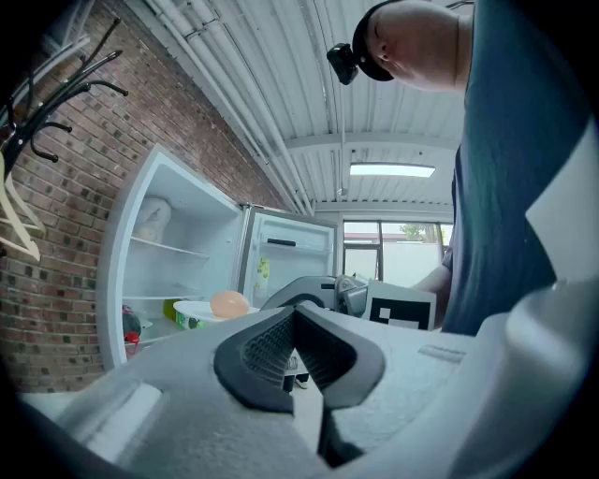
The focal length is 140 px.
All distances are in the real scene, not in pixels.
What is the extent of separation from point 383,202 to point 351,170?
185.9 cm

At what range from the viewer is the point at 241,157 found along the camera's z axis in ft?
4.83

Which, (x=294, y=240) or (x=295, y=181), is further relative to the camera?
(x=295, y=181)

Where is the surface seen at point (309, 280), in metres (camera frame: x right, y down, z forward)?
(0.012, 0.052, 0.167)

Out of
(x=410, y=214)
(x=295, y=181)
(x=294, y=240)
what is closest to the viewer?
(x=294, y=240)

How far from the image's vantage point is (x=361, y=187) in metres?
2.66

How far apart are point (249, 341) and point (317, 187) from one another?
3.04 m

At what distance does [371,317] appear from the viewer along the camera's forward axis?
11.0 cm

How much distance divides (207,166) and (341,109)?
4.492 ft

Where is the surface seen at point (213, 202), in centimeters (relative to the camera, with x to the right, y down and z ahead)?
(-36.4, -15.1, 54.0)

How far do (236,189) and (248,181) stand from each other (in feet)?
0.92

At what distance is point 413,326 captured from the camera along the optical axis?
0.298ft

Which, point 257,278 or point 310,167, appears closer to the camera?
point 257,278

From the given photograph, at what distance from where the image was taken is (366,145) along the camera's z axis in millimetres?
1489

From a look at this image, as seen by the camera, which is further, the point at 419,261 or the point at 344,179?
the point at 419,261

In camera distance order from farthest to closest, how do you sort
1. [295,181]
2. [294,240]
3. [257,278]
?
[295,181] > [294,240] > [257,278]

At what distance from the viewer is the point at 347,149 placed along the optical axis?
5.830 feet

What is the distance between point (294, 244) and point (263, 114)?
130.3 cm

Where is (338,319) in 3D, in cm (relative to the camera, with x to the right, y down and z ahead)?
(2.6, 5.5, 8.6)

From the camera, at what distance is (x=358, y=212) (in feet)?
10.81

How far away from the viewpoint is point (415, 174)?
4.923 ft

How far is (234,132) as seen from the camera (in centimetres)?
127.7

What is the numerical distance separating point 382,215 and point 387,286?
3625mm
